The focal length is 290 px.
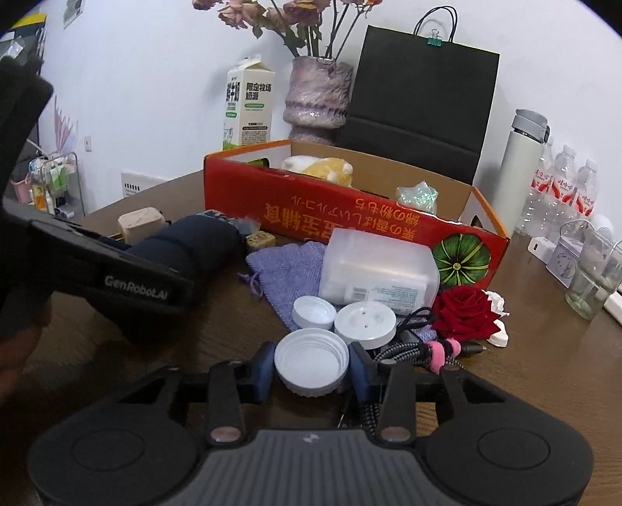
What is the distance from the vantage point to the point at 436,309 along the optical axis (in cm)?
20.3

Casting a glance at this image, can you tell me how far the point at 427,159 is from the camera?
455mm

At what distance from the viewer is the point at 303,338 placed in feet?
0.468

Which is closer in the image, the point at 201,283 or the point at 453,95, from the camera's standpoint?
the point at 201,283

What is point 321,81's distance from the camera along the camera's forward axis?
0.452 m

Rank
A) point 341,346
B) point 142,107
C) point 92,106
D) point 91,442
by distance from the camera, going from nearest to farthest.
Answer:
point 91,442
point 341,346
point 142,107
point 92,106

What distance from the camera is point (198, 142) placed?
0.779 metres

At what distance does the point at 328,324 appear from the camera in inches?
7.41

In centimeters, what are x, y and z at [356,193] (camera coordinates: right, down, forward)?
(4.0, -7.8, 24.9)

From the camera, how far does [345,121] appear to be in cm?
51.6

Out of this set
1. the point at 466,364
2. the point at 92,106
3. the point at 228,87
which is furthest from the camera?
the point at 92,106

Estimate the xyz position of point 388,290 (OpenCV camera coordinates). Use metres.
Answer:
(0.052, 0.006, 0.194)

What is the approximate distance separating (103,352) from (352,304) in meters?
0.175

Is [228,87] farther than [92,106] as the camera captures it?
No

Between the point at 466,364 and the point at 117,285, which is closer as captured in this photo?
the point at 117,285

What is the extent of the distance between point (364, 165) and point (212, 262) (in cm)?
33.1

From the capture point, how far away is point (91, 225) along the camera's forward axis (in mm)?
287

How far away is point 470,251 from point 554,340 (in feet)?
0.469

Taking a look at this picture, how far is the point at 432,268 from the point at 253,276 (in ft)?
0.450

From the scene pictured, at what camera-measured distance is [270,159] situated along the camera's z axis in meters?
0.423

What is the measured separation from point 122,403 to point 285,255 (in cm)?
20.0

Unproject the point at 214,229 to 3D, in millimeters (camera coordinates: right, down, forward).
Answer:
(-83, -44, 233)

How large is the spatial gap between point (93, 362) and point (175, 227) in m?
0.125
